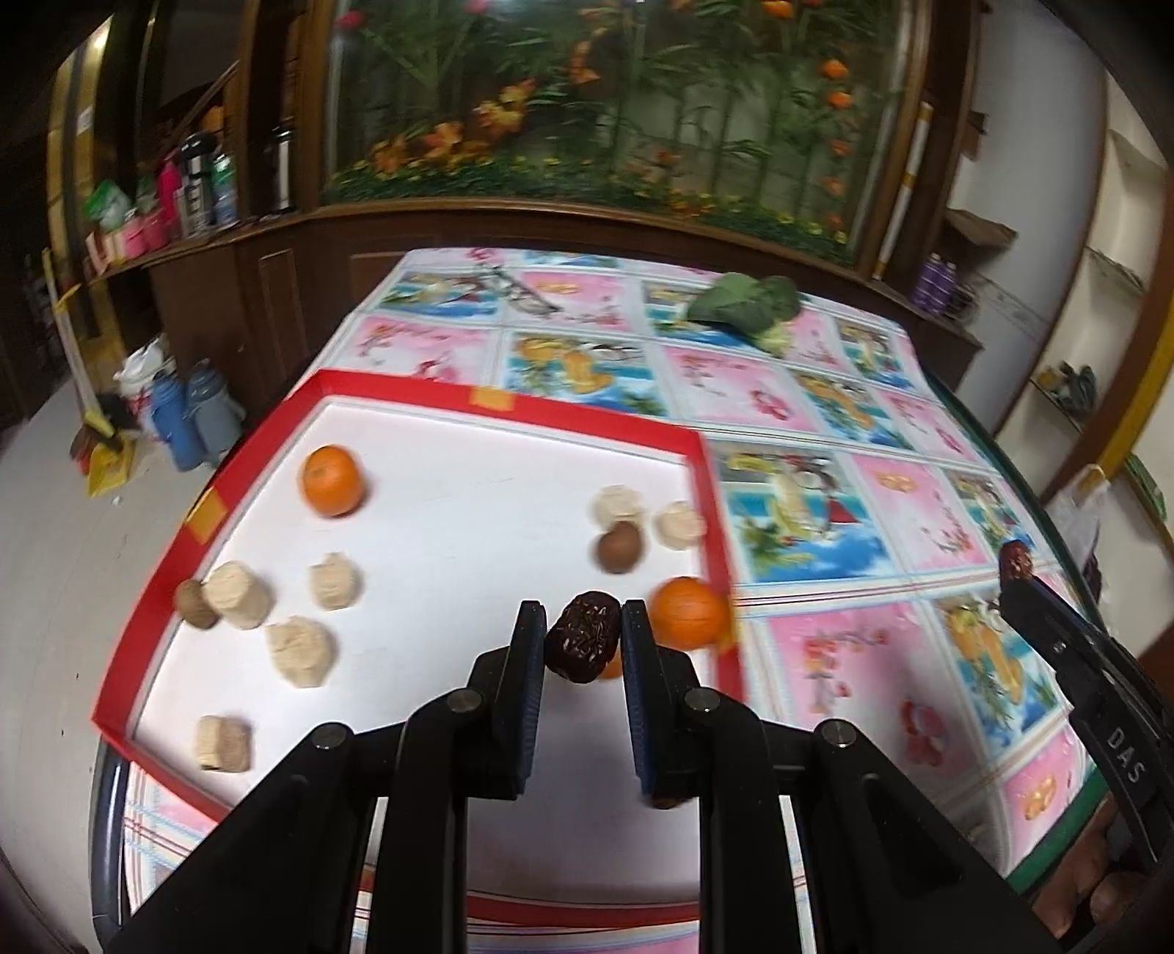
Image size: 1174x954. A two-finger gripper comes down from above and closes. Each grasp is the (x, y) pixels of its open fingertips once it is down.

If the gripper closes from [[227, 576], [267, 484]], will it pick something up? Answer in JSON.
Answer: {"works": false, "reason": "misses"}

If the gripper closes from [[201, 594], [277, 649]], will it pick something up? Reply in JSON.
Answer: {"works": true}

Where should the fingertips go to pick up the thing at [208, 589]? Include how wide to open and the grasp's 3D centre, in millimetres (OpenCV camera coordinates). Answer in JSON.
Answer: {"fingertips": [[226, 669], [263, 552]], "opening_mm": 61, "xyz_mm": [-147, 48, 153]}

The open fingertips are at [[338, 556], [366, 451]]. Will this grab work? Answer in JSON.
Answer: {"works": true}

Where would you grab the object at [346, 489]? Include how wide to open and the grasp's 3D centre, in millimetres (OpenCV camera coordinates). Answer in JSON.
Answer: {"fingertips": [[287, 514], [384, 481]], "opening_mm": 55, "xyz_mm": [-123, 0, 204]}

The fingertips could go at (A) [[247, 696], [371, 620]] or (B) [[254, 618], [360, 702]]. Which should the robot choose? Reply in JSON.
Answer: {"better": "A", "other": "blocked"}

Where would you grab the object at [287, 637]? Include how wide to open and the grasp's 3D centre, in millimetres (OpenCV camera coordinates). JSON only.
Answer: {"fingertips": [[266, 691], [348, 623]], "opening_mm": 48, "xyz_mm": [-110, 64, 149]}

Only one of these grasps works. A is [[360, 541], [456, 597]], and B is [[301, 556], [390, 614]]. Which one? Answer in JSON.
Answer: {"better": "B", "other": "misses"}

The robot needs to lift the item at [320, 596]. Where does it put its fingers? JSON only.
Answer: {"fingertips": [[293, 607], [377, 568]]}

